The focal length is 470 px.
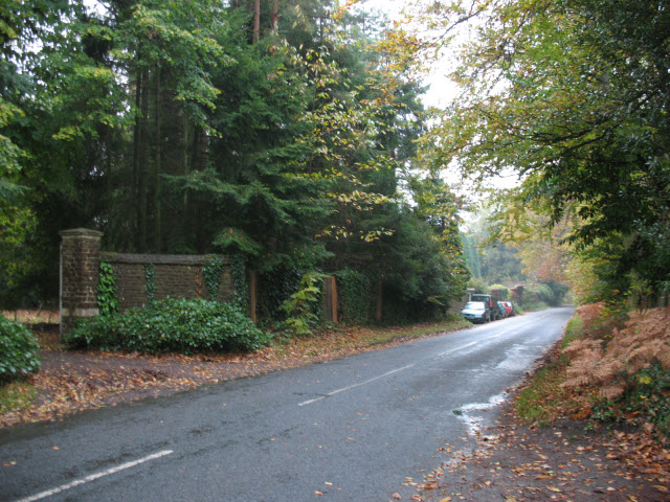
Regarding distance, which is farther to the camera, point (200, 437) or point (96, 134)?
point (96, 134)

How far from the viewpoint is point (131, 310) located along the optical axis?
12188mm

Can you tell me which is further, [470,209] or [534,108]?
[470,209]

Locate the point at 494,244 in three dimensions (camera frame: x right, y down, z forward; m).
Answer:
(5.47, -0.23, 16.06)

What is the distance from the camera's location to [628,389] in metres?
6.51

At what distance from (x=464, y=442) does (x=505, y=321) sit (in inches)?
1166

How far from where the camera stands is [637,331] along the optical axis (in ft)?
26.6

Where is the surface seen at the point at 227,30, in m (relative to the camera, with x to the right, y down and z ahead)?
(-3.19, -6.54, 13.92)

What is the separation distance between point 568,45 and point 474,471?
7881mm

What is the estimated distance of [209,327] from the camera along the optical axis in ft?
39.5

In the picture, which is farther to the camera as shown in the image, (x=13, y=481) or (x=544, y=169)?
(x=544, y=169)

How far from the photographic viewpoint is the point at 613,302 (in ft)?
45.1

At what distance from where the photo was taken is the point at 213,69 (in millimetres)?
14789

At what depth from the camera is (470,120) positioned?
10.1 metres

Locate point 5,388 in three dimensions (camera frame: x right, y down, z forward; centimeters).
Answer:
(-519, 217, 739)

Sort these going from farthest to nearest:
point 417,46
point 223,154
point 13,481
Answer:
point 223,154 > point 417,46 > point 13,481

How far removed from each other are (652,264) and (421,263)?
56.6 feet

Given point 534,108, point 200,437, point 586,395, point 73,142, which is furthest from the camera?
point 73,142

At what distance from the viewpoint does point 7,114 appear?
9266 millimetres

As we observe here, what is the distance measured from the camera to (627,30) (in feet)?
22.8

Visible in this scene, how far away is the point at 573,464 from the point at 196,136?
15.5m

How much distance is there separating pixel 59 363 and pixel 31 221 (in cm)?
905

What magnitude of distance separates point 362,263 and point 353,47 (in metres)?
9.95
